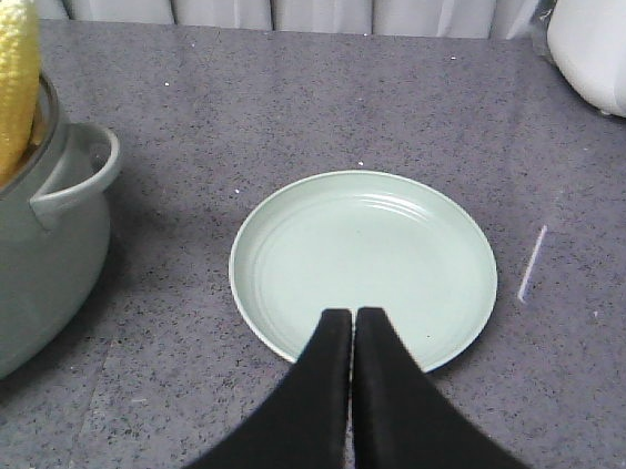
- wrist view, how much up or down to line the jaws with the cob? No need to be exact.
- 7 cm up
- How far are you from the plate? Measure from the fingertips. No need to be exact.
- approximately 33 cm
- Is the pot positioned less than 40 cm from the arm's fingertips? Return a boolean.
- true
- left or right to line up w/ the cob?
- left
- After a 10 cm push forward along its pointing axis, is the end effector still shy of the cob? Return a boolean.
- true
